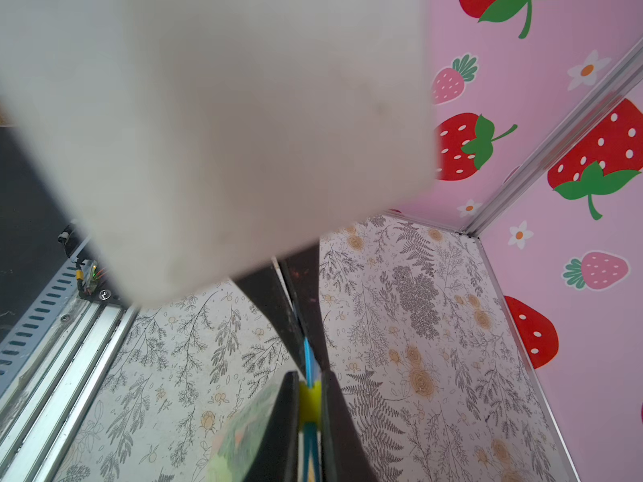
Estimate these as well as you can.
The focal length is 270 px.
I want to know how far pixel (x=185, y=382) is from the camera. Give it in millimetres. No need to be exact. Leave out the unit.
369
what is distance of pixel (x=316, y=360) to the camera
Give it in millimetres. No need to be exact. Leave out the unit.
109
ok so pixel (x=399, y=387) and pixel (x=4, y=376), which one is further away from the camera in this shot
pixel (x=399, y=387)
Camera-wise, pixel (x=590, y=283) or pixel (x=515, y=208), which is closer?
pixel (x=590, y=283)
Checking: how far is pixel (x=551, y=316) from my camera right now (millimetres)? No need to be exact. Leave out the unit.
568
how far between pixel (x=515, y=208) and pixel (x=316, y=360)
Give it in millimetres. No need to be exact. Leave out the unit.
769
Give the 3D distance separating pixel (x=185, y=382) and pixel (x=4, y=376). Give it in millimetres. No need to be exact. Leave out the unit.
205
